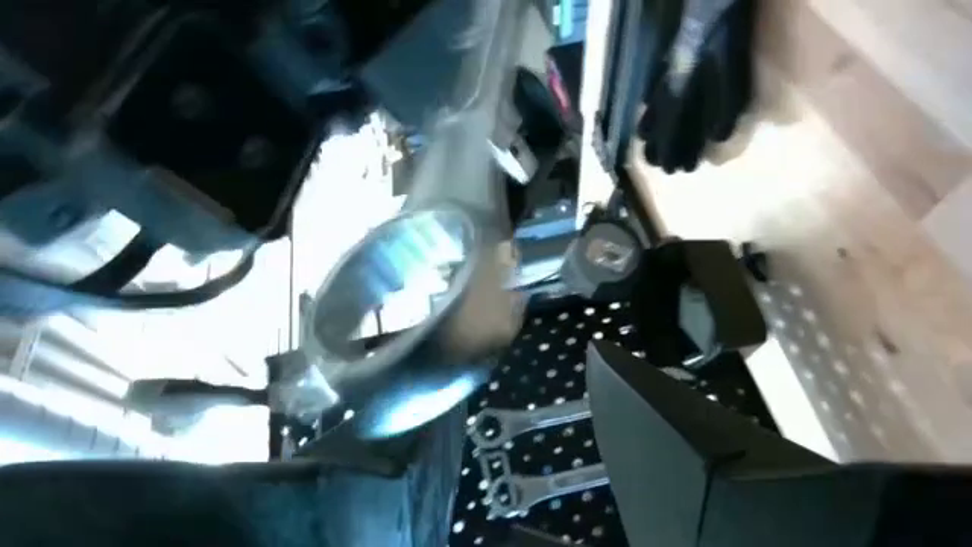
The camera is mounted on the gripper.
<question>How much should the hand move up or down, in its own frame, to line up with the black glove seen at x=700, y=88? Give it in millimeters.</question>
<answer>up: 64 mm</answer>
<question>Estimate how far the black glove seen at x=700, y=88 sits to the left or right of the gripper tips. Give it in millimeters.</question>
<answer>right: 159 mm</answer>
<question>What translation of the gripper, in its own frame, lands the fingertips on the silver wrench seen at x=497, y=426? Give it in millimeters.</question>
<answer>left: 6 mm / down: 134 mm / forward: 157 mm</answer>
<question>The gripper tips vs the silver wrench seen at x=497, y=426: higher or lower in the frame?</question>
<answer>higher</answer>
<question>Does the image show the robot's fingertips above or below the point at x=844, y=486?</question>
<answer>above</answer>
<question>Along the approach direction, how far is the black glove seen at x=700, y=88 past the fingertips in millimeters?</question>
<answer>326 mm</answer>
